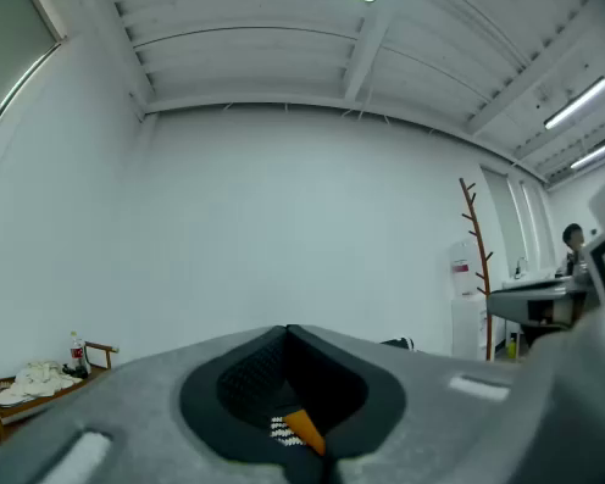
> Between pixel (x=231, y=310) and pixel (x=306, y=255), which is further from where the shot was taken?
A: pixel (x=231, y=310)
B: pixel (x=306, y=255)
B
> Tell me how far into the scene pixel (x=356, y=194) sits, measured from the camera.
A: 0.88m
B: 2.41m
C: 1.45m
C
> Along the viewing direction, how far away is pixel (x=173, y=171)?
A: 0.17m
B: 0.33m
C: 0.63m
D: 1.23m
D
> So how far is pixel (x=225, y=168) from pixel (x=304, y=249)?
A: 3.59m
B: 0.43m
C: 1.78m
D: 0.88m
D
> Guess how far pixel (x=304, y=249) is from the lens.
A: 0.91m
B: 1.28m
B
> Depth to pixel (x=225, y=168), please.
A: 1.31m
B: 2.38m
A
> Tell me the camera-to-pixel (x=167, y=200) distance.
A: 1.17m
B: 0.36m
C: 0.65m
A
